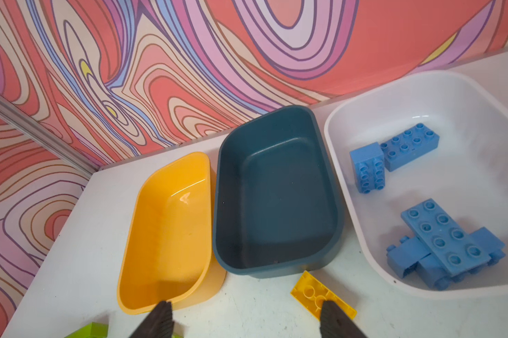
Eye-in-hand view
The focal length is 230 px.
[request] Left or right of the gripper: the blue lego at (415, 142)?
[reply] right
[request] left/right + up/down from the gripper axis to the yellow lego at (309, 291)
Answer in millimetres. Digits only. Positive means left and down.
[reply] -80, 138
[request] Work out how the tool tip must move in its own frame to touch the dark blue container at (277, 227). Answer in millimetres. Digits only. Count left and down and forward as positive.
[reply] -55, 123, 215
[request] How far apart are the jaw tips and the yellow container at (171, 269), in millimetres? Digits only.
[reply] 334
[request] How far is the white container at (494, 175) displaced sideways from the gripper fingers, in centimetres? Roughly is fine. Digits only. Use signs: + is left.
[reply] -27
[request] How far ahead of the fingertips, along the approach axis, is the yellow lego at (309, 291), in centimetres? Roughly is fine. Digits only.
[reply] 12
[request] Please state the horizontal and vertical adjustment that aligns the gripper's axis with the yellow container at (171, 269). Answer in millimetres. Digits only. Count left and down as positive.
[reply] 116, 214
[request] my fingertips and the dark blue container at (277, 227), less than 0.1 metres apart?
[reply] no
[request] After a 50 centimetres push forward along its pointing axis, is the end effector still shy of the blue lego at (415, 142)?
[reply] no
